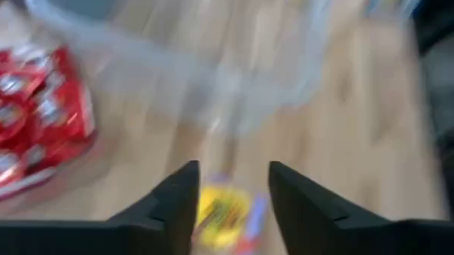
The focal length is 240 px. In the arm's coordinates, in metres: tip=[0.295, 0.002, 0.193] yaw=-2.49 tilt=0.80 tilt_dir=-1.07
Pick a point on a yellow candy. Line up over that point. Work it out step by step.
Yellow candy: at (220, 212)
Spot straight below the gripper: (197, 219)
Gap right in the picture ≈ 0.028 m
Gap up in the picture ≈ 0.009 m
Picture right, in the arm's axes = (cos(yaw), sin(yaw)) = (cos(-2.49), sin(-2.49)) = (-0.795, -0.606)
Picture up, in the arm's axes = (-sin(yaw), cos(yaw)) = (0.606, -0.795)
Move = gap right × picture right + gap up × picture up = 0.028 × (-0.795, -0.606) + 0.009 × (0.606, -0.795) = (-0.017, -0.024) m
Target = tip + move = (0.295, 0.002) + (-0.017, -0.024) = (0.278, -0.022) m
Length of the move = √((-0.017)² + (-0.024)²) = 0.029 m
Lined up before the move (within 0.02 m)? 0.029 ≥ 0.02, so no
